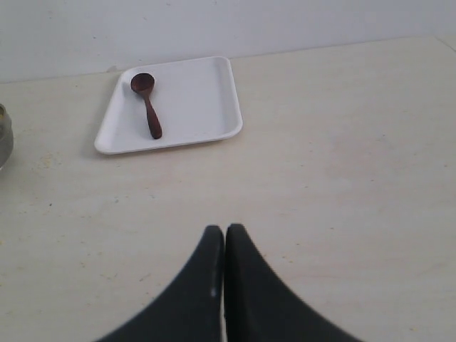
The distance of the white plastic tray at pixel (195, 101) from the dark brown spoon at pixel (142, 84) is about 0.103 m.
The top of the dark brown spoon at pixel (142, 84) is 0.019 m above the table.
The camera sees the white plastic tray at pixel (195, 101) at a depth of 0.540 m.
